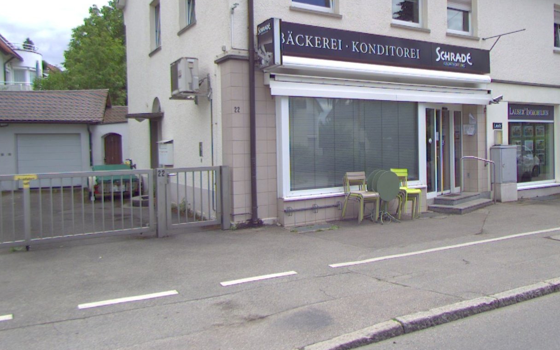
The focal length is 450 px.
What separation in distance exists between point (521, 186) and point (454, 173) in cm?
233

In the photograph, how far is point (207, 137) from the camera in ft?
30.9

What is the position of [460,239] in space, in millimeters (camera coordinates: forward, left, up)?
(7333, -2955, -1017)

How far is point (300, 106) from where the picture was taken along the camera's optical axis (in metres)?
9.06

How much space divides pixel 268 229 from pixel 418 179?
437 cm

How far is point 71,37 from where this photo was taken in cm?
4238

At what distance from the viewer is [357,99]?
382 inches

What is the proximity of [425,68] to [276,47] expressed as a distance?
4436mm

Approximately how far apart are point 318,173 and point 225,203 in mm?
2053

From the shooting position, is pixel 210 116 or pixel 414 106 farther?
pixel 414 106

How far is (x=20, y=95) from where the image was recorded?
62.5 ft

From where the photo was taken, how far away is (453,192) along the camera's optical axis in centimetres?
1094

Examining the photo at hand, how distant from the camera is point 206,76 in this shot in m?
9.33

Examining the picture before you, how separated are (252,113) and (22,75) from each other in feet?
87.9

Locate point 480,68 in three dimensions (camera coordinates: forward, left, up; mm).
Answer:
(11956, -5471, 2774)

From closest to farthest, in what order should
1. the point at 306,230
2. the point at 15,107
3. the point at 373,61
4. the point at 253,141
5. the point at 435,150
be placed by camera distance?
the point at 306,230 → the point at 253,141 → the point at 373,61 → the point at 435,150 → the point at 15,107

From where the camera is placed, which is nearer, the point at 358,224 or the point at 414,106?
the point at 358,224

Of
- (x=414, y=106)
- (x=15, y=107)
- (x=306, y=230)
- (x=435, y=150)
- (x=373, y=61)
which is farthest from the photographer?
(x=15, y=107)

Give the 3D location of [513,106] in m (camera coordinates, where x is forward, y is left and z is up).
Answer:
(13.09, -6.97, 1.97)

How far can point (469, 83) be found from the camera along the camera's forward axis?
11817mm

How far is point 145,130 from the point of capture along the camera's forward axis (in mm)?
14103

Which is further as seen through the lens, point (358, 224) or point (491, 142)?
point (491, 142)

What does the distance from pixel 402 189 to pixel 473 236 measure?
2101 mm
